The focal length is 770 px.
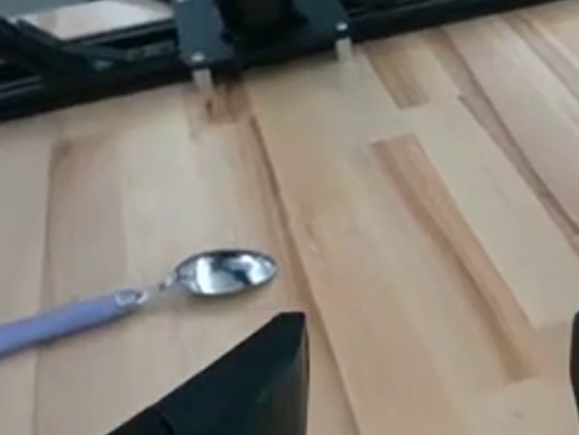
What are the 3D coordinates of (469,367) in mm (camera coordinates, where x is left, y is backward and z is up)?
(-82, -342, -68)

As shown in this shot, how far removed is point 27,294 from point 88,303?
43 millimetres

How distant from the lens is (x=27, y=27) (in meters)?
0.55

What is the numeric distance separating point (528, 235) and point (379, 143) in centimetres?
12.4

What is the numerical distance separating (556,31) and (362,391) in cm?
34.9

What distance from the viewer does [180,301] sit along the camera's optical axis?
1.328ft

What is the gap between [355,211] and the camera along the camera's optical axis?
437 mm

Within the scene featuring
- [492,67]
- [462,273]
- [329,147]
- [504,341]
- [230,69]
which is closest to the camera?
[504,341]

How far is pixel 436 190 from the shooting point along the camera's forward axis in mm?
439

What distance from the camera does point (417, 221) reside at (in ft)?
1.38

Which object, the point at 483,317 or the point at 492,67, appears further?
the point at 492,67

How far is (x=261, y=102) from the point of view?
21.27 inches

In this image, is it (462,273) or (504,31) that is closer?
(462,273)

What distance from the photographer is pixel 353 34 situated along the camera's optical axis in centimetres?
58.1

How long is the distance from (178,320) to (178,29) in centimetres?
27.1

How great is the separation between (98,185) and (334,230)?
16.0 centimetres

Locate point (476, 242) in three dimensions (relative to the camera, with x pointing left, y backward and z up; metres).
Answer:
(-0.100, -0.401, -0.013)

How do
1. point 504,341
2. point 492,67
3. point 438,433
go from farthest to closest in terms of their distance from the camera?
point 492,67
point 504,341
point 438,433

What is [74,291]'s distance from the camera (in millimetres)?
422

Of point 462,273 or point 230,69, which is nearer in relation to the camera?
point 462,273

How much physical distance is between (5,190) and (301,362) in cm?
44.9

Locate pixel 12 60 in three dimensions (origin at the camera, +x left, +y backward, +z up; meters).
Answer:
(0.188, -0.553, 0.109)

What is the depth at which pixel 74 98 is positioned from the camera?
57.1cm
